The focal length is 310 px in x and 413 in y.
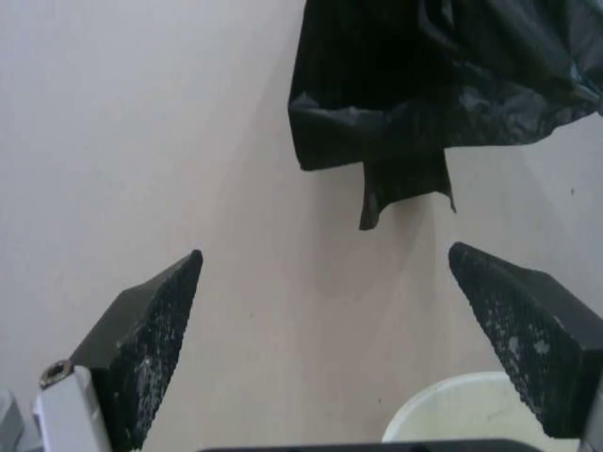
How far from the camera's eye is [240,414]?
45.5 centimetres

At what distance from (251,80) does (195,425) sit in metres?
0.38

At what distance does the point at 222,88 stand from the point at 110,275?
0.25m

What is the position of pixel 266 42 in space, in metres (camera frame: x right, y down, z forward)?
(-0.042, -0.169, 0.367)

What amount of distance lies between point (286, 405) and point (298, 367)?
0.156 feet

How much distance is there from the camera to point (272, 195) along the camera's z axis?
1.321 feet

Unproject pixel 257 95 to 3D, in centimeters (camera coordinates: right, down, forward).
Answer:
(-5.4, -12.4, 37.7)

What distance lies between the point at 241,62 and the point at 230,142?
73mm

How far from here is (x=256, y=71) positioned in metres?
0.37

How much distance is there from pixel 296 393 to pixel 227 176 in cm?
25.7

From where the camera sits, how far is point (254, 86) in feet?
1.23

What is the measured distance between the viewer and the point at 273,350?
17.44 inches

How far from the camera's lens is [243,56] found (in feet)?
1.20

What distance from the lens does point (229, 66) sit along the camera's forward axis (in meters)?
0.37

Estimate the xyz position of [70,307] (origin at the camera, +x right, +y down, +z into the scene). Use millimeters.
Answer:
(-325, 82, 426)

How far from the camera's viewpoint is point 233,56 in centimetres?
36.7

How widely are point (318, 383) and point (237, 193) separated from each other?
0.24 meters

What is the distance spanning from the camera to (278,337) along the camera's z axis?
440mm
